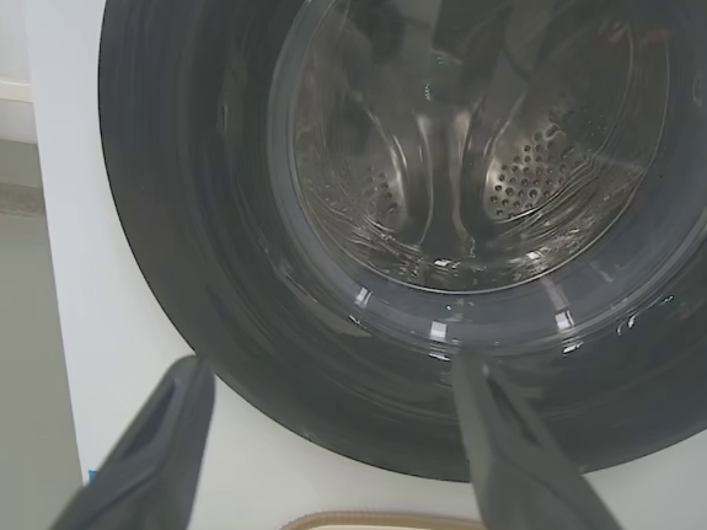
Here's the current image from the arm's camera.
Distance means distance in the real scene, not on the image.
### From the point at (406, 258), how far is the point at (503, 170)?
9.6 centimeters

### Is the point at (503, 170) less than 80 centimeters from the camera? (Y/N)
Y

### What depth does the camera see the point at (408, 301) at?
47.4 centimeters

### How far are the point at (453, 445) and the point at (659, 156) from each other?
25.1 centimeters

### Estimate the distance between the camera and the point at (659, 156).
41.4 centimeters

